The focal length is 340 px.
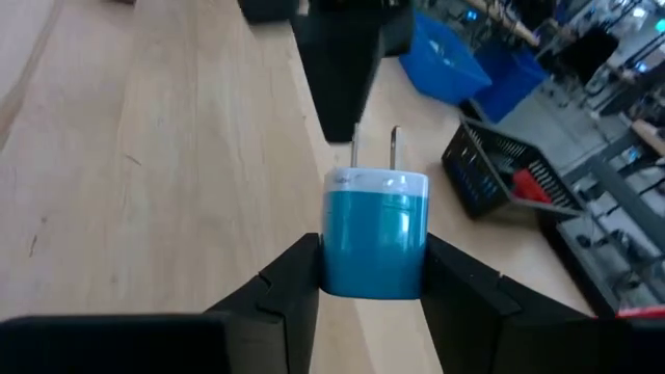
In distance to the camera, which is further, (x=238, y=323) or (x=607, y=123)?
(x=607, y=123)

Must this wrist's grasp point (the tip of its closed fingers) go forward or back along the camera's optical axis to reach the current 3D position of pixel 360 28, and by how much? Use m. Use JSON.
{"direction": "forward", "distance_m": 0.048}

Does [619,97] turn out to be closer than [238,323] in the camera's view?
No

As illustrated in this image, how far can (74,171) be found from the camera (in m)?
0.178

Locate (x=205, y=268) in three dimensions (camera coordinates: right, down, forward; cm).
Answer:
(-7.0, 4.4, 18.2)

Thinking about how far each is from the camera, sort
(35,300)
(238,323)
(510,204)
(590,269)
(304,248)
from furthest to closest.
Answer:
(590,269)
(510,204)
(35,300)
(304,248)
(238,323)

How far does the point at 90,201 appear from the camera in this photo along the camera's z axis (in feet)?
0.569

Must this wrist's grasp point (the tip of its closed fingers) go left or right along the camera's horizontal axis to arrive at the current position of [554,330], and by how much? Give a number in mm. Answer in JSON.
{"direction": "right", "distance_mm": 20}

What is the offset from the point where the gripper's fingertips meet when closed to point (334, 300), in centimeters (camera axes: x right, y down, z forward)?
(-1.1, 5.2, 10.0)

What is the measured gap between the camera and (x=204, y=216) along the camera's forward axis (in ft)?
0.658

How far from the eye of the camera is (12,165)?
165 millimetres

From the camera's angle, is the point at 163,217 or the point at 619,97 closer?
the point at 163,217

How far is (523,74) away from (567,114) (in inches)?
68.00

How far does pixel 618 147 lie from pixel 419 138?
7.737ft

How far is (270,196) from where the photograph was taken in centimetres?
23.6

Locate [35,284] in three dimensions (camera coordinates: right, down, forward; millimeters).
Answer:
(-127, 41, 142)

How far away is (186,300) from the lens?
167 millimetres

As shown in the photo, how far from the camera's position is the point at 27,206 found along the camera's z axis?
0.518ft

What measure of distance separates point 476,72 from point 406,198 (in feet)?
1.647

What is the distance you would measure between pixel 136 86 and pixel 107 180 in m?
0.084

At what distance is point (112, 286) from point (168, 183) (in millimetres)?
68

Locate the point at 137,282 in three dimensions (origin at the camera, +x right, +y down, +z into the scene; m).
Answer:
(-0.095, 0.046, 0.161)

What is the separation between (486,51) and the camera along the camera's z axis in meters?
2.923

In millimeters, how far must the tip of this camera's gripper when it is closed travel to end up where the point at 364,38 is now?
98

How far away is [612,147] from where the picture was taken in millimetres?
2095

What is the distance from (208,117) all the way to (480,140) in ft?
0.969

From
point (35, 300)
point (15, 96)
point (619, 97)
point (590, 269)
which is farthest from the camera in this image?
point (619, 97)
